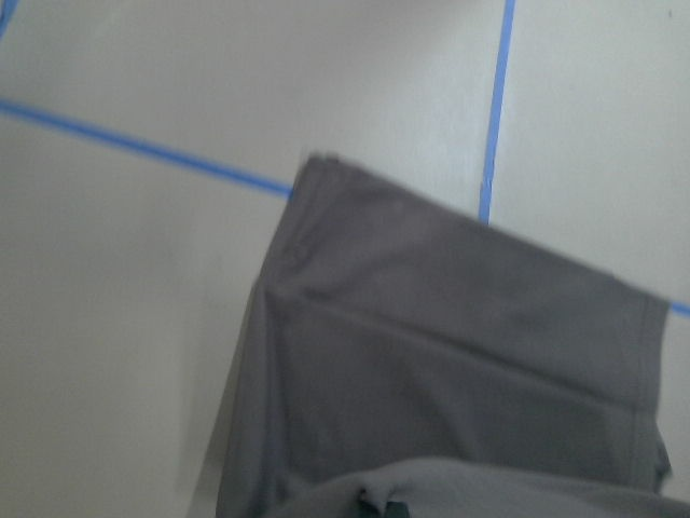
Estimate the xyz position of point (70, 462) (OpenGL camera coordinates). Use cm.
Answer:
(-17.1, -12.4, -31.0)

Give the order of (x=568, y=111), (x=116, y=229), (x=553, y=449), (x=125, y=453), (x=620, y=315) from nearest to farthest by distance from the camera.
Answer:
(x=125, y=453) < (x=116, y=229) < (x=553, y=449) < (x=620, y=315) < (x=568, y=111)

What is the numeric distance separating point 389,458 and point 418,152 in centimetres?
24.4

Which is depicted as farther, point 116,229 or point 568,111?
point 568,111

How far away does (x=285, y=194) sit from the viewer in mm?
389

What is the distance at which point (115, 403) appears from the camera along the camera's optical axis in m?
0.325

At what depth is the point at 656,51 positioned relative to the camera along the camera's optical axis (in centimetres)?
52.4

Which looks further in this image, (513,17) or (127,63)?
(513,17)

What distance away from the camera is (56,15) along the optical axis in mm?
389

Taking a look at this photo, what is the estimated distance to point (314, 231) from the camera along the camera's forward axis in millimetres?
382

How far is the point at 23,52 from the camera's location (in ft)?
1.233

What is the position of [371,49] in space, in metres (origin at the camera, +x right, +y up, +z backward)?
(0.023, 0.189, -0.445)

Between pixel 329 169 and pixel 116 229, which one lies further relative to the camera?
pixel 329 169

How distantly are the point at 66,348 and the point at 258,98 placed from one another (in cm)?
23.3

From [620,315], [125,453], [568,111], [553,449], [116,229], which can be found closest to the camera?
[125,453]

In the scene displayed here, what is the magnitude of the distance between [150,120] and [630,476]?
1.507ft

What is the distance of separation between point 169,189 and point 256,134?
0.264 feet

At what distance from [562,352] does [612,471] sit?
3.77 inches

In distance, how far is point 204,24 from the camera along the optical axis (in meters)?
0.416

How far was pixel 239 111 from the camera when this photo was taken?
1.315 feet

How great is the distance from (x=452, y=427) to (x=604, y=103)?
34.9cm

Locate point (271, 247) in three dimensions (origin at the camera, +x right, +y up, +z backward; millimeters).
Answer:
(-55, 11, -374)

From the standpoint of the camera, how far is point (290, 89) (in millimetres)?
416
